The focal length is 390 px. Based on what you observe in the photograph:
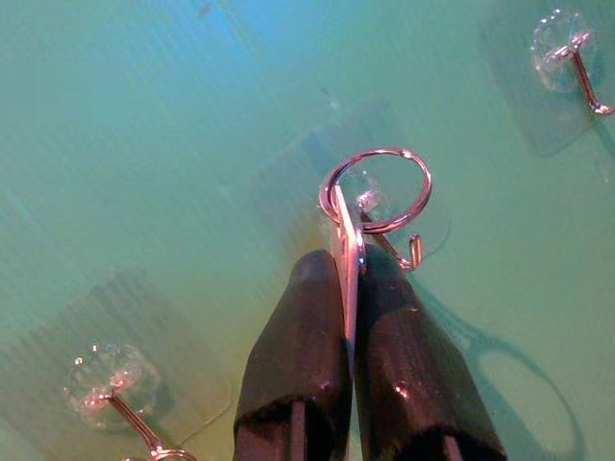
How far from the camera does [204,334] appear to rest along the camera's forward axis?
0.121 m

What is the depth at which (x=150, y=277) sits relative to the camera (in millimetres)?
115

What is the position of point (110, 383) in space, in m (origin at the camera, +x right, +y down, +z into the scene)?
(-0.059, 0.046, 0.117)

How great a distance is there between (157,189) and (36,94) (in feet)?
0.124

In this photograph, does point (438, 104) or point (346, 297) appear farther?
point (438, 104)

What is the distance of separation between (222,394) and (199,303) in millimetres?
31

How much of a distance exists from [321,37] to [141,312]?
0.320ft

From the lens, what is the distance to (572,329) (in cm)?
15.3

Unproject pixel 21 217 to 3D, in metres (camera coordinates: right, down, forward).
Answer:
(-0.078, -0.004, 0.105)

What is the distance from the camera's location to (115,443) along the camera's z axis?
4.69 inches

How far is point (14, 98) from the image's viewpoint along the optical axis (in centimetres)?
10.1

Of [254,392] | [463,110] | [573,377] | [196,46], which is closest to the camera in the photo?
[254,392]

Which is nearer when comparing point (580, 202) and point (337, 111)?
point (337, 111)

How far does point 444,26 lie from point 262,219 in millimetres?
85

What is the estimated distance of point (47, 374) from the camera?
0.112 meters

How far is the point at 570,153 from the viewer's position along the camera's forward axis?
0.466 ft

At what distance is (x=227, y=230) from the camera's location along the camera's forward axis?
11.8 cm
